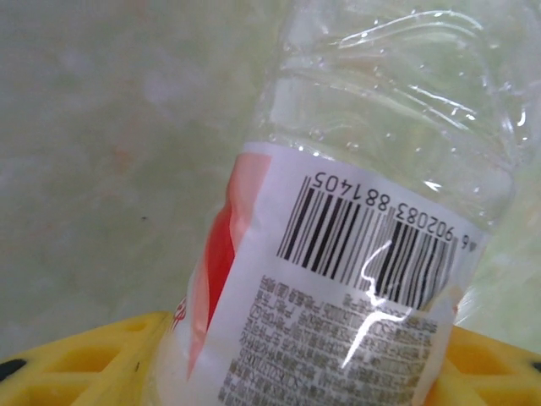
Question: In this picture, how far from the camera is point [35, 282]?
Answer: About 158 millimeters.

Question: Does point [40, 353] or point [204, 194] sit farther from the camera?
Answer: Point [204, 194].

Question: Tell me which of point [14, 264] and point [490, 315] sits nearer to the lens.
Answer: Point [14, 264].

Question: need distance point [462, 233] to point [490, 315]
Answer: About 162 millimeters.

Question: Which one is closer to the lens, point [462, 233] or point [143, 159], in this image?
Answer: Point [462, 233].

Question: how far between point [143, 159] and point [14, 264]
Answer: About 78 millimeters.

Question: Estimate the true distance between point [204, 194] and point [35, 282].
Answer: About 90 millimeters.

